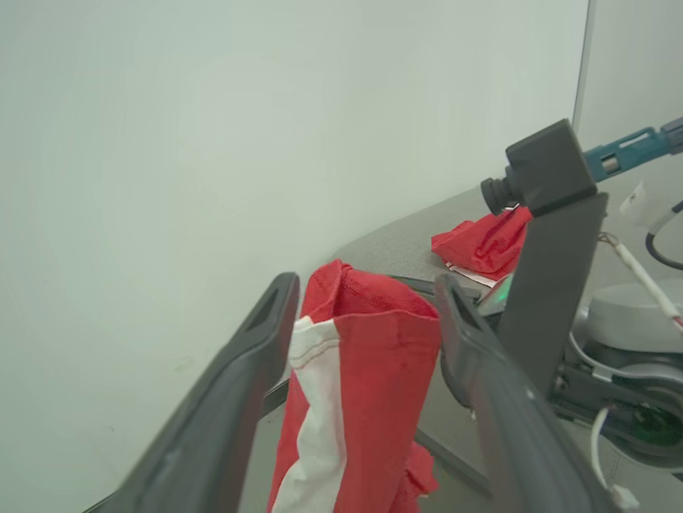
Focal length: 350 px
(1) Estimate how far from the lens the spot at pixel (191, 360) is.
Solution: Its depth is about 625 mm.
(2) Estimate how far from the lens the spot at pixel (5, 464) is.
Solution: Its depth is about 471 mm.
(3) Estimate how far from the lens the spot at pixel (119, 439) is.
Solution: Its depth is about 571 mm.
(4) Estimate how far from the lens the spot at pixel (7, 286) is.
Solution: Its depth is about 436 mm.
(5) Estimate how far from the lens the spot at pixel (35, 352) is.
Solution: Its depth is about 470 mm.
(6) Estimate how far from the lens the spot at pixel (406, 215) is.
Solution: Its depth is about 923 mm.
